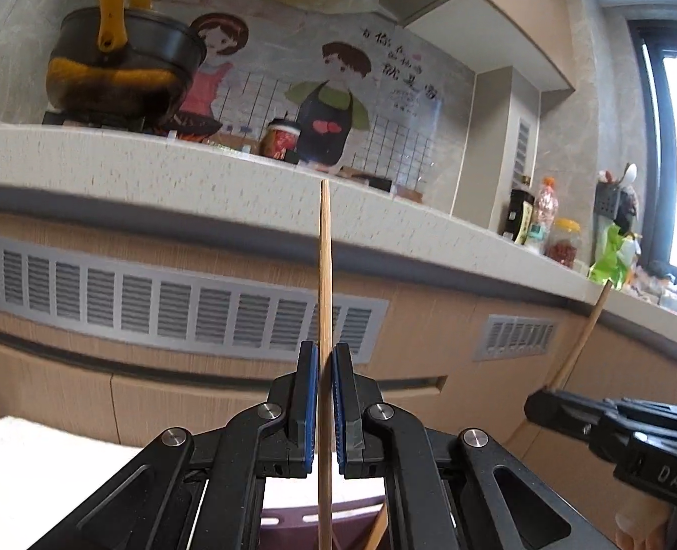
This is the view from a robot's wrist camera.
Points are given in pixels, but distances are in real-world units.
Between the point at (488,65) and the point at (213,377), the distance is 123.8 centimetres.
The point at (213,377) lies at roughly 29.1 centimetres from the camera.
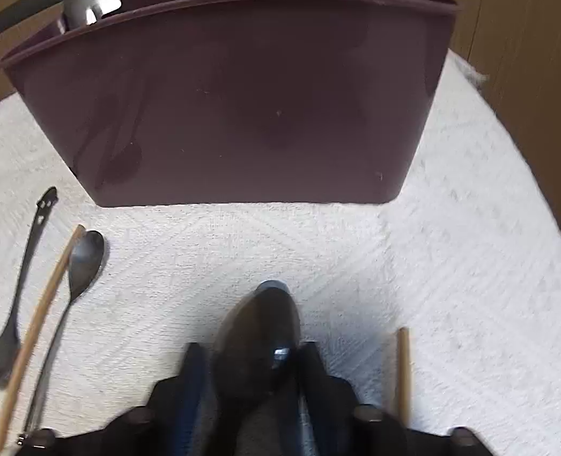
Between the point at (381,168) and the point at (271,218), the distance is 5.7 centimetres.
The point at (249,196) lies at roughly 16.1 centimetres from the camera.
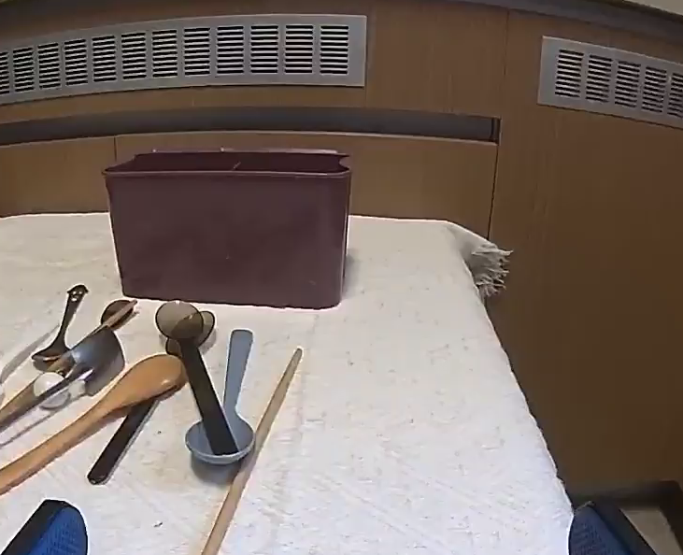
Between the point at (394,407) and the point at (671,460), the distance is 71.9 centimetres.
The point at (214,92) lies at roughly 60.6 centimetres from the camera.
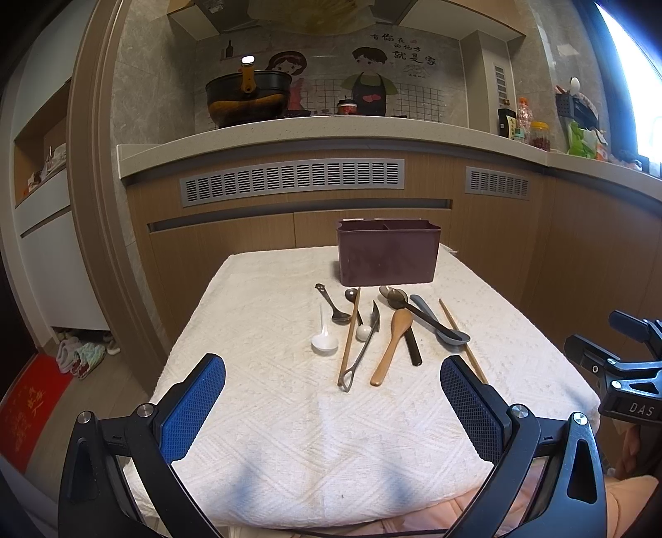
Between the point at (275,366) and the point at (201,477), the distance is 16.0 centimetres.
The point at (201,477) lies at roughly 15.0 centimetres from the camera.
